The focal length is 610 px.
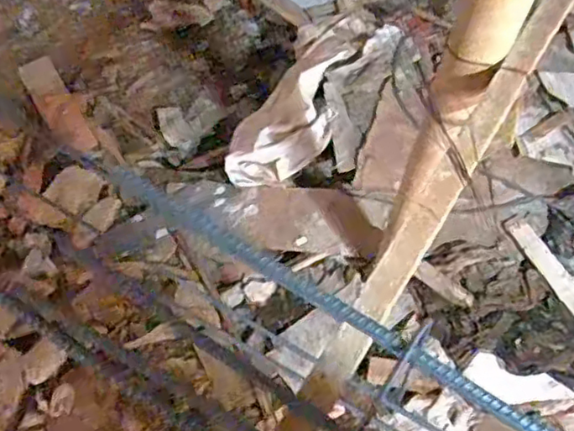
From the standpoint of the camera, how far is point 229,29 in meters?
1.907

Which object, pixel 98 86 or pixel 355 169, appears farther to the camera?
pixel 98 86

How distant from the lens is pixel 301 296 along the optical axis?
1.471 meters

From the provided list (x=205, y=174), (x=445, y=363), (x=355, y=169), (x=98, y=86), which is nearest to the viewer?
(x=445, y=363)

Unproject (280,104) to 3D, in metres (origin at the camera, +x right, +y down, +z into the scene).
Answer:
(-0.017, -0.306, 1.697)

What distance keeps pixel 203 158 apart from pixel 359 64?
48.6cm

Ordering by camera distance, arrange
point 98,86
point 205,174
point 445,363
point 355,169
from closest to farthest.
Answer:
point 445,363 → point 355,169 → point 205,174 → point 98,86

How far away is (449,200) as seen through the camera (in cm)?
62.4

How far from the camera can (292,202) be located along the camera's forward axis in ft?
5.015

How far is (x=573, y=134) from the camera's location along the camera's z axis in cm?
149.9

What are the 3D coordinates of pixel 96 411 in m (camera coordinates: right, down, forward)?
(-0.436, 0.449, 1.412)

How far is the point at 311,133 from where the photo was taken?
1.486 metres

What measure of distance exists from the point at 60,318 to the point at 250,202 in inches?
21.51

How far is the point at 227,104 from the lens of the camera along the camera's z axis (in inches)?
70.48

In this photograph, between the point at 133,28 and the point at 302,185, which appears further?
the point at 133,28

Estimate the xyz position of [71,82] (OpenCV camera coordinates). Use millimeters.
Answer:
(-637, -393, 1839)

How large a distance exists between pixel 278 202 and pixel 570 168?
2.320 ft

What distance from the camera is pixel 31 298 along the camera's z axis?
153.2 cm

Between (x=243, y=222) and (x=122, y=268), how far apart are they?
1.083ft

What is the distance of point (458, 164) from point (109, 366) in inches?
43.41

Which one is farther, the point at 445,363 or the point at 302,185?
the point at 302,185

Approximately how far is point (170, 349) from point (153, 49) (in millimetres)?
960

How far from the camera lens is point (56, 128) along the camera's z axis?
1781 millimetres
